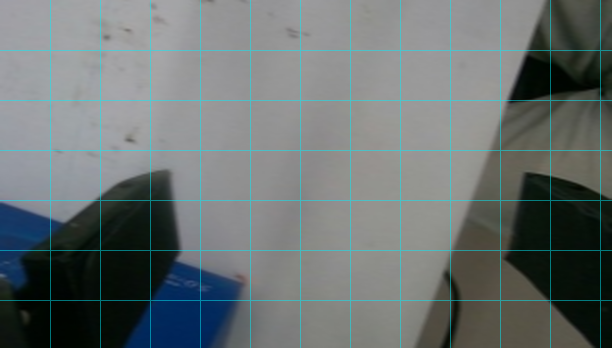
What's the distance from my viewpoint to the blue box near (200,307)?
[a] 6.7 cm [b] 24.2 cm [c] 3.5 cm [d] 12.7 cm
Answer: [b] 24.2 cm
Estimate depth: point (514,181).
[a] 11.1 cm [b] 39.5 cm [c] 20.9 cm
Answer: [b] 39.5 cm
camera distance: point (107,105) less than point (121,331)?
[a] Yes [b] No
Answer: [b] No
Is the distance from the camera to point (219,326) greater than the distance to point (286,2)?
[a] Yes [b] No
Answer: [b] No
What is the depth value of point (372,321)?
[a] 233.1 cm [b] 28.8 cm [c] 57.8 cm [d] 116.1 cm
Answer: [b] 28.8 cm
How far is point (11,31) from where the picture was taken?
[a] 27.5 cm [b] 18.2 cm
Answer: [a] 27.5 cm
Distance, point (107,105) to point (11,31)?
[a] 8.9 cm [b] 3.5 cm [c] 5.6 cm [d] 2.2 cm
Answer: [a] 8.9 cm
